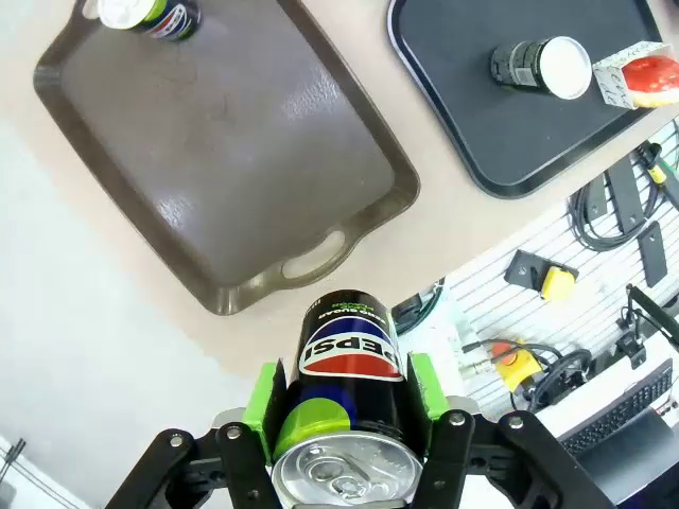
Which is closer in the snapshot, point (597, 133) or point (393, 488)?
point (393, 488)

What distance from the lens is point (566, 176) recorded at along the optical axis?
398 millimetres

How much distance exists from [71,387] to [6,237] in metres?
0.315

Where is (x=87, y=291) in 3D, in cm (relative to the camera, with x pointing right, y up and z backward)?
(-35.2, -4.4, -45.7)

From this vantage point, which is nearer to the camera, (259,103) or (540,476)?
(540,476)

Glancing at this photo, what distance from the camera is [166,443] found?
10.0 cm

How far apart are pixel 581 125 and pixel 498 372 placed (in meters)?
0.486

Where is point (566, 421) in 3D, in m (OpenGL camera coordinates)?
(0.541, -0.387, -0.748)

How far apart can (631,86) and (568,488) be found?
1.346 ft

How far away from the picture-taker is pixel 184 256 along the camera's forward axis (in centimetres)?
43.0

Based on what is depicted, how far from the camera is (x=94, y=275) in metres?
0.446

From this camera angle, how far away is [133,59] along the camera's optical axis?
0.327 meters

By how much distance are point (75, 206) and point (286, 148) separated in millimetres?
280

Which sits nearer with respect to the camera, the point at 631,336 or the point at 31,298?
the point at 31,298

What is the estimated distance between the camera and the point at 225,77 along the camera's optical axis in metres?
0.344

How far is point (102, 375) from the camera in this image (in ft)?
1.779

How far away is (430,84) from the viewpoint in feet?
1.153

